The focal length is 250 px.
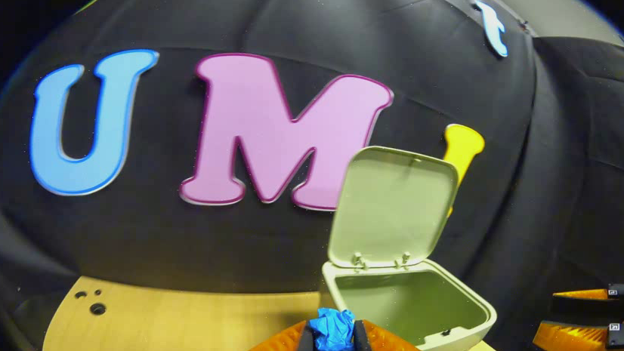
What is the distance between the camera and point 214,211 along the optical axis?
424mm

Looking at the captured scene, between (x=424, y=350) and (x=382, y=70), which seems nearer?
(x=424, y=350)

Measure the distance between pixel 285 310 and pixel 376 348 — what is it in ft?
1.652

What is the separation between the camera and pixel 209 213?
0.423 meters

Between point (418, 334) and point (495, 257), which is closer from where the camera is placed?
point (418, 334)

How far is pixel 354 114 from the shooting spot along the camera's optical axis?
441 millimetres

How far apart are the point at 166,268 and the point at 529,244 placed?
1089 mm

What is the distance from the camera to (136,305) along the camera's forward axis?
0.396 metres

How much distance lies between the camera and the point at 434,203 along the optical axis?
330 millimetres

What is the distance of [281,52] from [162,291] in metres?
0.681

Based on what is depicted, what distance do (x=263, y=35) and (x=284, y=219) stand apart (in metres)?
0.402

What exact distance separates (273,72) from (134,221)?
0.408m

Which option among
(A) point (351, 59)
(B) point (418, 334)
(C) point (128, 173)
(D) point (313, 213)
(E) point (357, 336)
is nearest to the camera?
(E) point (357, 336)

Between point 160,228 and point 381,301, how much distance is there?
45.5 centimetres

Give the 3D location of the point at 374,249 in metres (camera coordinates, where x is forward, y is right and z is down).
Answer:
(0.331, 0.092, 0.122)

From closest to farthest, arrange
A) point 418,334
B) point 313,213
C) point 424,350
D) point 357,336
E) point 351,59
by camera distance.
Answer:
point 357,336, point 424,350, point 418,334, point 351,59, point 313,213

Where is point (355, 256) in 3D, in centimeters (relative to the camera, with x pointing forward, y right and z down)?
(32.7, 6.3, 13.2)

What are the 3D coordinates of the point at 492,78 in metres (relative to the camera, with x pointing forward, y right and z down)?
(0.515, 0.514, -0.364)

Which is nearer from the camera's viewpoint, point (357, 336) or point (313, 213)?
point (357, 336)

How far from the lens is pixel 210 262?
458mm

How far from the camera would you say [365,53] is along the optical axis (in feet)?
1.360

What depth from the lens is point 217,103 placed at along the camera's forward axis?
14.57 inches

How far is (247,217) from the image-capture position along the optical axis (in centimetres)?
44.6
